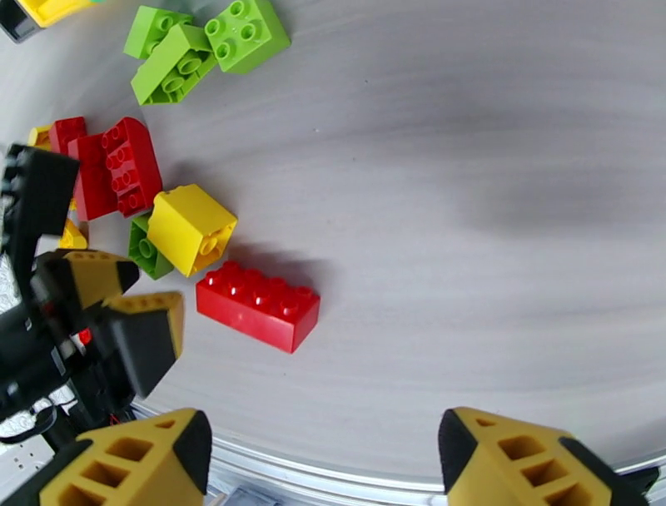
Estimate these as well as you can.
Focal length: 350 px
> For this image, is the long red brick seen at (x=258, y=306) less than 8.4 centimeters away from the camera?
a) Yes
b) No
b
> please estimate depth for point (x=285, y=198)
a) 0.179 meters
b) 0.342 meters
a
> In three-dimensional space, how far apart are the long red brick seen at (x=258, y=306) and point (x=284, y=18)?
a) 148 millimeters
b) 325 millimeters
a
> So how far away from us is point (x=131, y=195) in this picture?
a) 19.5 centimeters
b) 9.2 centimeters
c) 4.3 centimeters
a
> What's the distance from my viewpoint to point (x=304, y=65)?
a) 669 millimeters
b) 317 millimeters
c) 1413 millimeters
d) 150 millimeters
d
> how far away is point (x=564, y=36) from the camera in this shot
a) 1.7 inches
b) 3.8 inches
b
